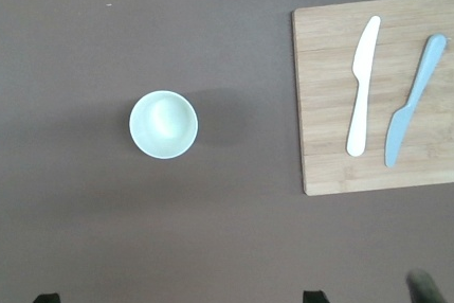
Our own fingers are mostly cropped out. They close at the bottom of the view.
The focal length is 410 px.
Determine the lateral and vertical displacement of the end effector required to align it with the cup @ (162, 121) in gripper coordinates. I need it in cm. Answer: left 4.5 centimeters and up 5.3 centimeters
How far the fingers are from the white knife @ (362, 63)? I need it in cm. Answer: 43.2 centimeters
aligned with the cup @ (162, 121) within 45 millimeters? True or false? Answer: false
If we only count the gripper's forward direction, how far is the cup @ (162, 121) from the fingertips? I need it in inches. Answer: 14.7 inches
